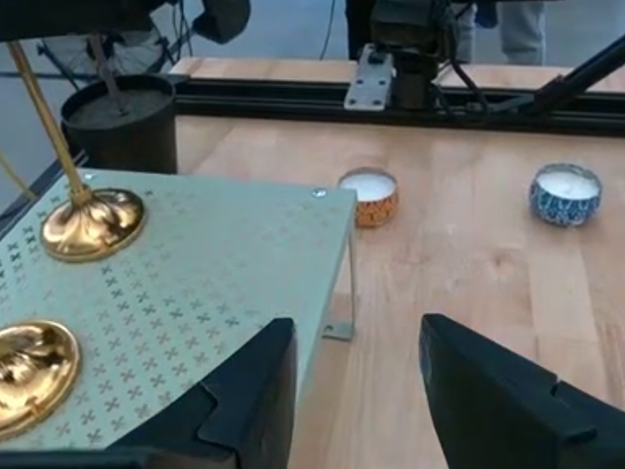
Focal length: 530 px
The camera sees the spot at (26, 247) at a depth of 0.324 meters.
Relative to the camera, the spot at (236, 421) sits at a depth of 0.063 meters.
The spot at (364, 419) sits 0.367 meters from the camera.
Measured in 3D, the distance from the spot at (26, 247) to the spot at (232, 187) is 0.135 meters.
For the spot at (429, 430) versus the spot at (317, 309), the deeper object is the spot at (429, 430).
